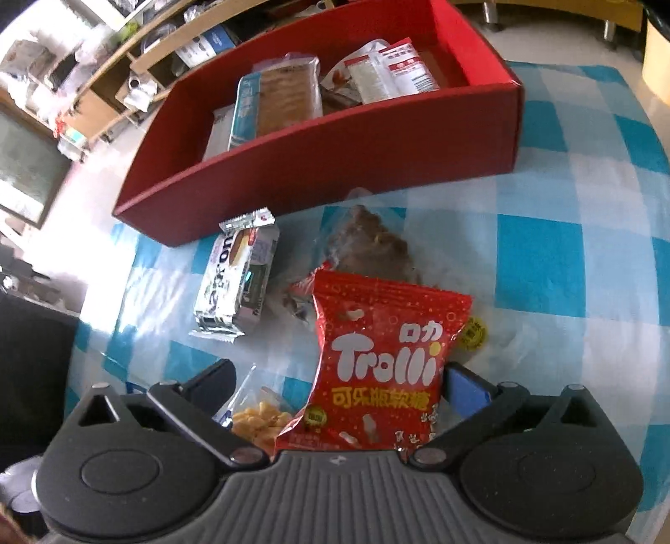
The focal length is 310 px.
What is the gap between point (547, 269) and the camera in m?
0.142

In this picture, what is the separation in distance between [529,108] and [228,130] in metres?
0.245

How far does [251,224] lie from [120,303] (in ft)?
0.620

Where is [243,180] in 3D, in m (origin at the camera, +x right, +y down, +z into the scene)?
(-0.056, -0.066, 0.173)

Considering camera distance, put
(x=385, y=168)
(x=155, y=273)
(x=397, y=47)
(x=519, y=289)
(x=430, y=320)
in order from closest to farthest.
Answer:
(x=430, y=320)
(x=519, y=289)
(x=385, y=168)
(x=397, y=47)
(x=155, y=273)

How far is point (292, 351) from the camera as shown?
0.592 feet

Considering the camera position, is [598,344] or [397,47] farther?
[397,47]

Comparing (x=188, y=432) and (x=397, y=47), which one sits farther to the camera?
(x=397, y=47)

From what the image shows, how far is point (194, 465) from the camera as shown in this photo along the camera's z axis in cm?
5.0

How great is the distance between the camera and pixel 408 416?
117 millimetres

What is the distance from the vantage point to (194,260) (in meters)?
0.233

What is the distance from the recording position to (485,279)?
0.504ft

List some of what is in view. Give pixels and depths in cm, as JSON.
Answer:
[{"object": "red Trolli bag", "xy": [385, 360], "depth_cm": 12.1}]

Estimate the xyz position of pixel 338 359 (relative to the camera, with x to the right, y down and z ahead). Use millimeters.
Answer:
(0, 27, 122)

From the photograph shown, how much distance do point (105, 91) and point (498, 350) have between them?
1635 millimetres

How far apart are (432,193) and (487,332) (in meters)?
0.089

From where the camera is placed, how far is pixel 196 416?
7.0cm

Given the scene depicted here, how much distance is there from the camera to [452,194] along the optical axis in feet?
0.568
